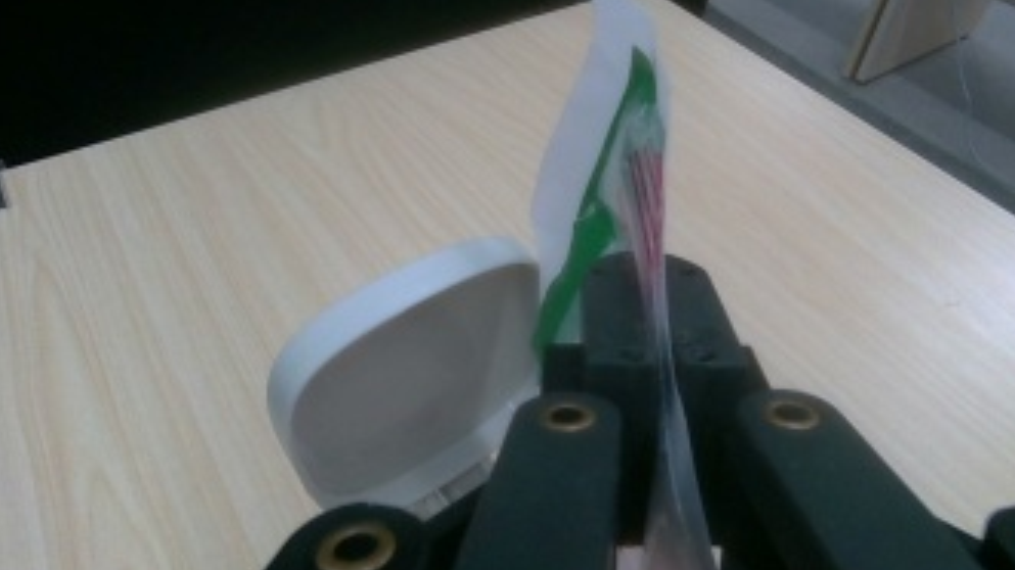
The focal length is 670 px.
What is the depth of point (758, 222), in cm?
42.4
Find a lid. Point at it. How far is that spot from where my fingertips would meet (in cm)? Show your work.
Where the fingertips would meet: at (628, 299), depth ≈ 11.2 cm
Lid: at (403, 375), depth ≈ 15.2 cm
Forward = object depth - fingertip depth = 15.2 - 11.2 = 4.0 cm
Right of the fingertips ≈ -4.8 cm
Down from the fingertips ≈ 2.0 cm
Distance = √(forward² + right² + down²) = √(4.0² + (-4.8)² + 2.0²) = 6.6 cm
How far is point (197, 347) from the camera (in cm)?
33.1
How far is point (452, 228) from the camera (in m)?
0.400
